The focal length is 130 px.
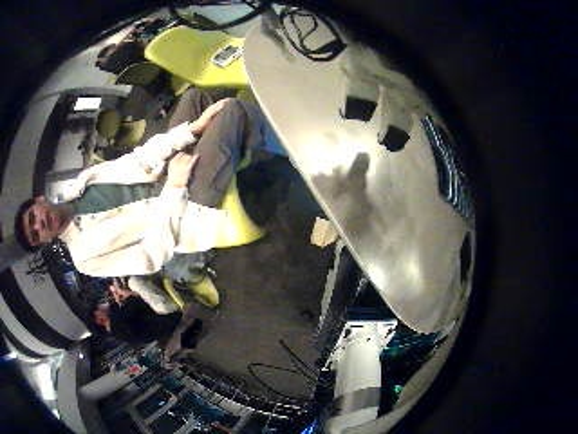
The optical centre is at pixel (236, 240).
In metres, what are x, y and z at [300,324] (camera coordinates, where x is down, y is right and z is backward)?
(0.753, 0.586, -1.019)

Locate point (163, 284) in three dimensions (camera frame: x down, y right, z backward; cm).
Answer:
(38.3, -62.3, -105.9)

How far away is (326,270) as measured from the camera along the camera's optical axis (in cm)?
83.3

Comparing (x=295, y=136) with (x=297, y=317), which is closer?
(x=295, y=136)

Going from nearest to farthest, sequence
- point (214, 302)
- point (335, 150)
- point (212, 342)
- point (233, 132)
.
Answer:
point (335, 150) < point (233, 132) < point (214, 302) < point (212, 342)

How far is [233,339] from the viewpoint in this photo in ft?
4.960

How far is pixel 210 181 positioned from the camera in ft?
1.398

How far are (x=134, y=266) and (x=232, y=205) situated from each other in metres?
0.448

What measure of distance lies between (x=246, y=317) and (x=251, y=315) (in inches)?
3.16

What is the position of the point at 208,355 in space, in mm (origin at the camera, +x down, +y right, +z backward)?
(2162, -503, -2040)

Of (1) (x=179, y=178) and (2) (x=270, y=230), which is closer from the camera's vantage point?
(1) (x=179, y=178)

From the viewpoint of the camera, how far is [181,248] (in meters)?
0.614

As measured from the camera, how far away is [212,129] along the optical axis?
1.147ft

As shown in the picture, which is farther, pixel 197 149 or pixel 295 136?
pixel 197 149

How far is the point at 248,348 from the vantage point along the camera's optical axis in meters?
1.437

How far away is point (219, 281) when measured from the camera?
135.7 cm

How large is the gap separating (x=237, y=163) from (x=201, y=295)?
1341 mm

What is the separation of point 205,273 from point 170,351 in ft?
2.415

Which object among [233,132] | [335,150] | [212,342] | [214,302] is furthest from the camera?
[212,342]

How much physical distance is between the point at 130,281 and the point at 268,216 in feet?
3.842

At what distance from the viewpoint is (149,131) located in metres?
1.411

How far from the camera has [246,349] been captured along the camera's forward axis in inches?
57.80

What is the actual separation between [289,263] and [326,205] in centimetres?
90.4
